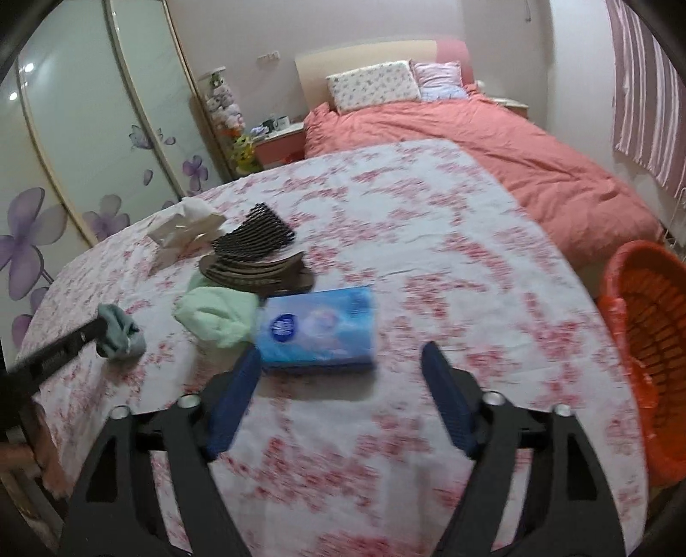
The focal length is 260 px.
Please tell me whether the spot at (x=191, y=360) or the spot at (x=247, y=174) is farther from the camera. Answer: The spot at (x=247, y=174).
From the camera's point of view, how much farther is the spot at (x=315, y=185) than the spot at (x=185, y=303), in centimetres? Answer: 17.5 centimetres.
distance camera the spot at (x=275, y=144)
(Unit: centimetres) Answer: 176.0 centimetres.
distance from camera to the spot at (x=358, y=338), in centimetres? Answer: 14.0 centimetres.
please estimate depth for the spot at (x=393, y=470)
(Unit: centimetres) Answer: 10.5 centimetres.
